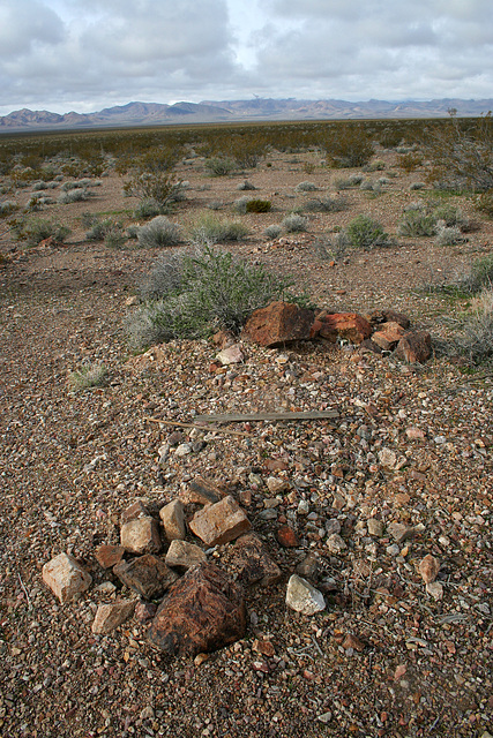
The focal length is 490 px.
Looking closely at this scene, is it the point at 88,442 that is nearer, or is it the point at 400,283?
the point at 88,442

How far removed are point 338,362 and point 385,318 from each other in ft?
3.47

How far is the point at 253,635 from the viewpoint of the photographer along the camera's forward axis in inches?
89.2

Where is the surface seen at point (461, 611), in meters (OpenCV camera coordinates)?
(1.04, 1.17, 2.35)

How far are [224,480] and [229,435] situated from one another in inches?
20.2

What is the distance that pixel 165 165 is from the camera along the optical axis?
1805cm

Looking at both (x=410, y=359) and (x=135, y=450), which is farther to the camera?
(x=410, y=359)

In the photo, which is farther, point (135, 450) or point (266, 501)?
point (135, 450)

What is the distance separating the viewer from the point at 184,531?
9.21ft

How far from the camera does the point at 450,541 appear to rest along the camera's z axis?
107 inches

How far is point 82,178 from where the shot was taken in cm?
2586

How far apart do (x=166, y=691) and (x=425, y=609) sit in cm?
126

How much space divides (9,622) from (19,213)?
16.9 m

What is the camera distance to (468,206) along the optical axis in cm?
1189

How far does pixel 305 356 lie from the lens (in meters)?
4.63

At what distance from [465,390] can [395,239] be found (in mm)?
6545

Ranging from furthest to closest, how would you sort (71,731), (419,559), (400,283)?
(400,283)
(419,559)
(71,731)

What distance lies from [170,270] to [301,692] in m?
5.70

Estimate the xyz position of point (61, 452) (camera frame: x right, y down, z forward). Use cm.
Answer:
(-142, 64, 375)

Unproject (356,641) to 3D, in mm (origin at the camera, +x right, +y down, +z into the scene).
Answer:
(500, 1244, 2223)

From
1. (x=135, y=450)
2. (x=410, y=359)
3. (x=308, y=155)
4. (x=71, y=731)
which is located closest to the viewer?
(x=71, y=731)

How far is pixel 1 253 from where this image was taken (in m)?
11.1

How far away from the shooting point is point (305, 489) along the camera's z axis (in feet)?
10.3
